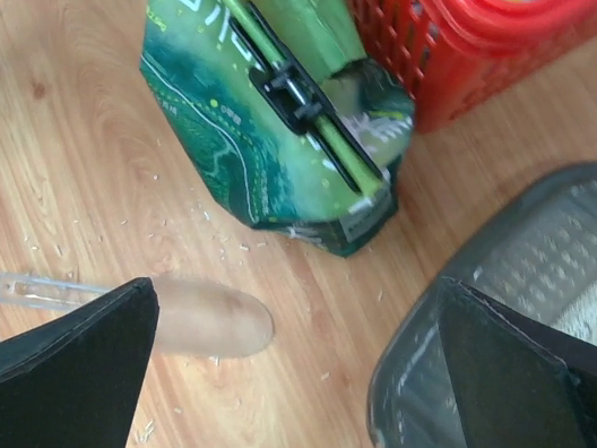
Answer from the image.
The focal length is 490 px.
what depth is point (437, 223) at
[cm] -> That's 39 cm.
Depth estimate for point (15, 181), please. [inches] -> The depth is 17 in.
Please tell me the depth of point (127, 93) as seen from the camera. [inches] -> Approximately 17 in.
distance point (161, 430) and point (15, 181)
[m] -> About 0.25 m apart.
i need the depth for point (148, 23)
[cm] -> It's 28 cm away.
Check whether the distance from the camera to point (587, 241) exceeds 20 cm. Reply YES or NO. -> YES
